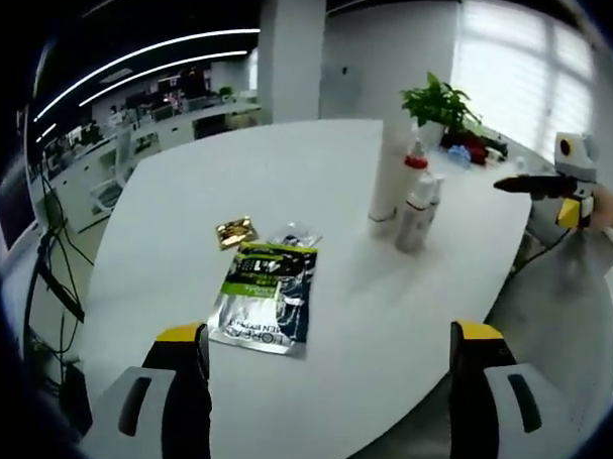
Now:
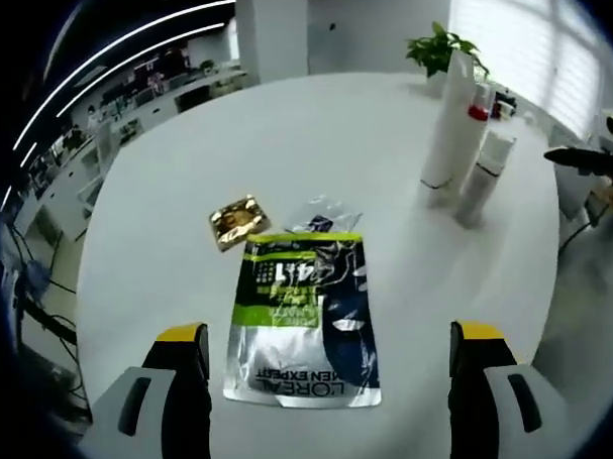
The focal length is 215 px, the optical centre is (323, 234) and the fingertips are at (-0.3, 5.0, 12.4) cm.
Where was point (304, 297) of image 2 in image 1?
[269, 281]
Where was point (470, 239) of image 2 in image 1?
[404, 261]
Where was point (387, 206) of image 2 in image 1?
[342, 233]
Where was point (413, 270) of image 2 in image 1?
[349, 276]
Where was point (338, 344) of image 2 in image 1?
[285, 312]
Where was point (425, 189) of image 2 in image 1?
[371, 222]
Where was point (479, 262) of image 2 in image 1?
[407, 277]
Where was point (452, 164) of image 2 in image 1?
[392, 203]
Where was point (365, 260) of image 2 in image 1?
[315, 265]
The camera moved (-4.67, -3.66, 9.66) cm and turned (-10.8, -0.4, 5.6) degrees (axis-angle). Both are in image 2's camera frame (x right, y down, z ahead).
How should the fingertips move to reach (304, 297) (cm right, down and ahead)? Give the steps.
In image 1: (269, 281)
Lens distortion: small
Without the rotation = (269, 281) rotated by (10.8, 0.4, -5.6) degrees = (275, 245)
Disparity in y = 245 - 297 = -52 px
Pixels from centre = 245 - 234 = 11 px
Depth = (focal length * move down - pixels from centre * move ahead) / disparity = (215 * (-3.66) - 11 * 9.66) / (-52) = (-786.9 - 106.26) / (-52) = -893.16 / (-52) = 17.2 cm
Right of the camera ≈ -1.6 cm
Down from the camera ≈ 5.2 cm
From the fingertips = (right, down, depth) - fingertips = (-1.6, 5.2, 17.2) - (-0.3, 5.0, 12.4) = (-1.3, 0.2, 4.8) cm
Would the fingertips close on that exact spot? no
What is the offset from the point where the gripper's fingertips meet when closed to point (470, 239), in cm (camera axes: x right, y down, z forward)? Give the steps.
In image 1: (404, 261)
Lens distortion: too large to triangulate
Depth by eye ≈ 20.9 cm
Right of the camera ≈ 17.2 cm
Down from the camera ≈ 0.6 cm
From the fingertips = (right, down, depth) - fingertips = (17.2, 0.6, 20.9) - (-0.3, 5.0, 12.4) = (17.5, -4.4, 8.5) cm
Would the fingertips close on that exact spot? no
